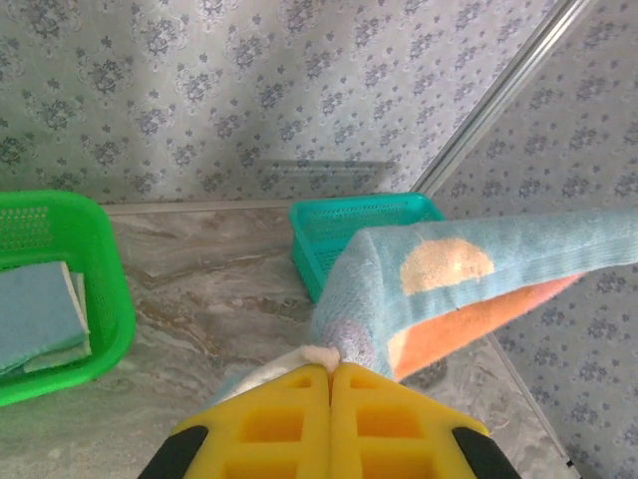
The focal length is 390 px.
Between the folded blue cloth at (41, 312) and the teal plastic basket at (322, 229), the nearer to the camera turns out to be the folded blue cloth.
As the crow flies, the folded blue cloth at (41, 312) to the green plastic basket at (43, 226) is 13.6 cm.
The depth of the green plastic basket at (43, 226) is 52.6 cm.
